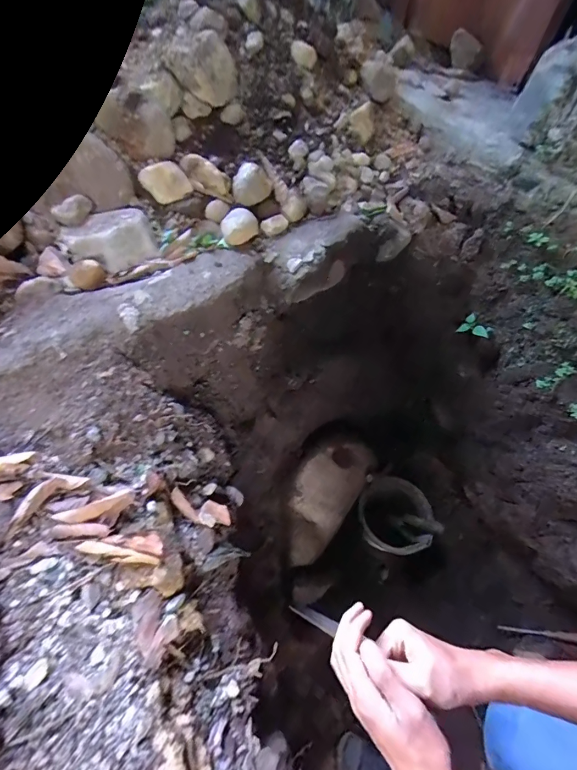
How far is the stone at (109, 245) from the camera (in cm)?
68.8
